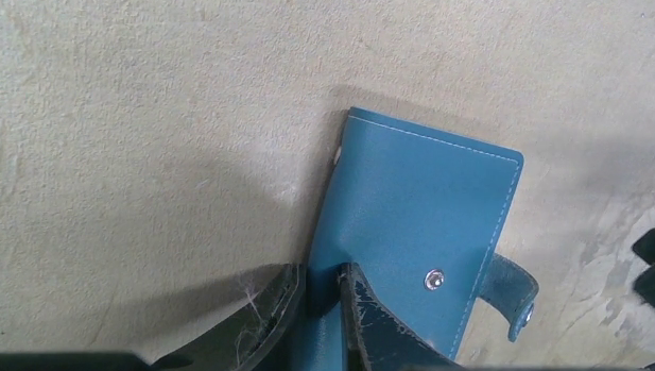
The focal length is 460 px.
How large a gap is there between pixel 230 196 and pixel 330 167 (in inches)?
1.32

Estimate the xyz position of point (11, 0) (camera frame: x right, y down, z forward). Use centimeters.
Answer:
(-6.7, -3.9, 9.9)

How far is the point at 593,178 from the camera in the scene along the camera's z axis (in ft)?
0.737

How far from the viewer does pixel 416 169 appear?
14.7 centimetres

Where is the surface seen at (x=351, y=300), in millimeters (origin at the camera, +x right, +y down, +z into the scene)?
(6, 27, 105)

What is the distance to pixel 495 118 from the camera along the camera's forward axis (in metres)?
0.178

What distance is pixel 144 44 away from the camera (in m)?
0.113

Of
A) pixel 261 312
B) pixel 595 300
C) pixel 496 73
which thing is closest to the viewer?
pixel 261 312

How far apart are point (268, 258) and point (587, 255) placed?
7.49 inches

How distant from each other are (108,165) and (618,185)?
244 mm

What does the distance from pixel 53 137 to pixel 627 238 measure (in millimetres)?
290

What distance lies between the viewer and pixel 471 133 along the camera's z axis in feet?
0.573

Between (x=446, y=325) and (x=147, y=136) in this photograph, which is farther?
(x=446, y=325)

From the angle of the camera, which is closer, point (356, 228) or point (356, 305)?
point (356, 305)

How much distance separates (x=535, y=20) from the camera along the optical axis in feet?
0.567

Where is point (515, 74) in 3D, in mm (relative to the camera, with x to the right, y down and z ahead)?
(74, -43, 176)

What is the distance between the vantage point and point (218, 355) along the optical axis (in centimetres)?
7.4

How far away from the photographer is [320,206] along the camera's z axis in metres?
0.151

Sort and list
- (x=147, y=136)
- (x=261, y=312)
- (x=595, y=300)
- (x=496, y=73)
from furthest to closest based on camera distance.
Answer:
(x=595, y=300)
(x=496, y=73)
(x=147, y=136)
(x=261, y=312)

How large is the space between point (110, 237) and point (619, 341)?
12.90 inches

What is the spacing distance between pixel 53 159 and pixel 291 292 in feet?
0.215

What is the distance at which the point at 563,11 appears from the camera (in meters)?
0.178

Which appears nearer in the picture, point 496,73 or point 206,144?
point 206,144
